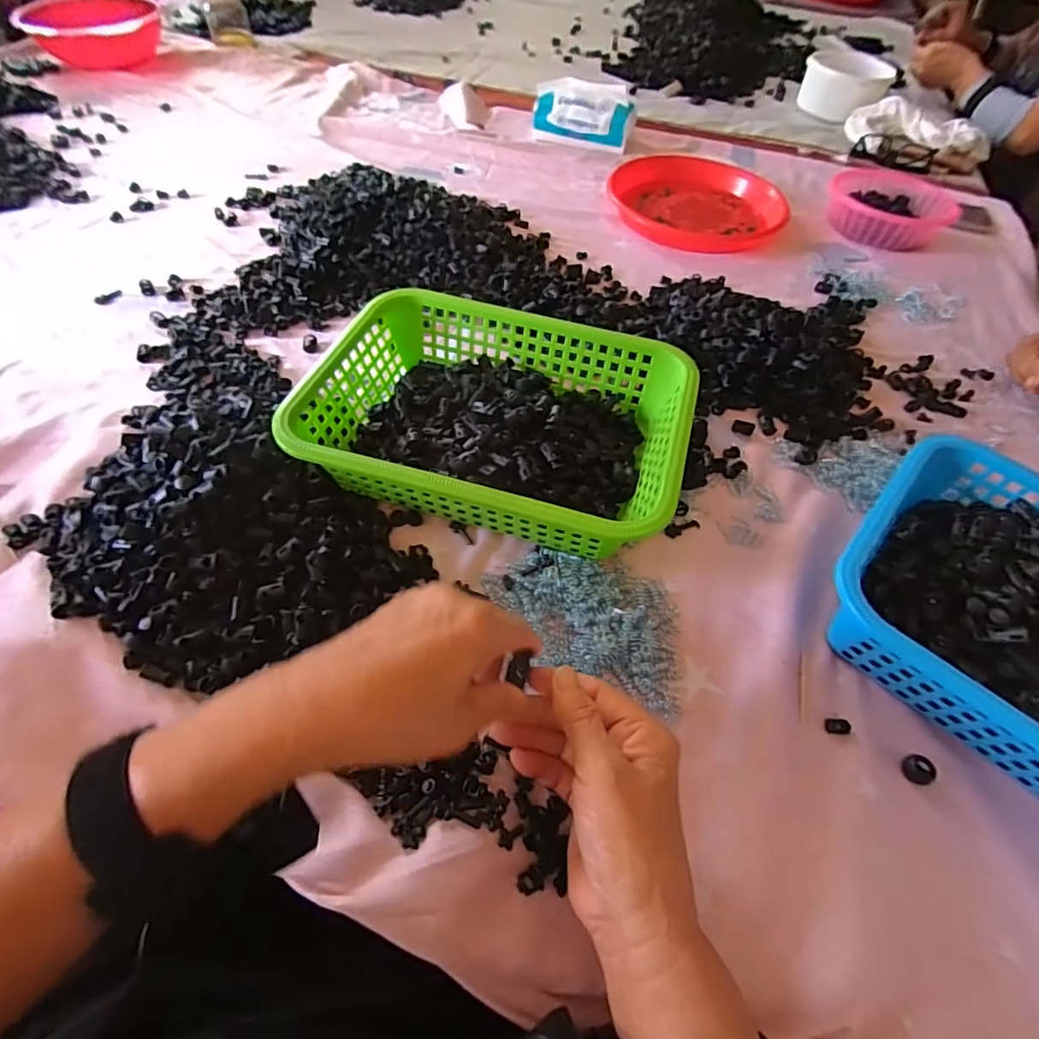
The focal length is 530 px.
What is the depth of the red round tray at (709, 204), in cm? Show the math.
Edges: (606, 189), (788, 221)
Physical size ≈ 27.3 cm
Apparent size = √((788 − 606)² + (221 − 189)²) = 185 px
Depth = focal length × physical size ÷ apparent size = 530 × 27.3 ÷ 185 = 78.2 cm
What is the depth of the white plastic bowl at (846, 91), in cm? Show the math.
Edges: (800, 86), (892, 86)
Physical size ≈ 18.0 cm
Apparent size = 892 − 800 = 92 px
Depth = focal length × physical size ÷ apparent size = 530 × 18.0 ÷ 92 = 103.7 cm
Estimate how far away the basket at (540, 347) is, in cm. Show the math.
Edges: (275, 410), (679, 498)
Physical size ≈ 35.4 cm
Apparent size = √((679 − 275)² + (498 − 410)²) = 413 px
Depth = focal length × physical size ÷ apparent size = 530 × 35.4 ÷ 413 = 45.4 cm
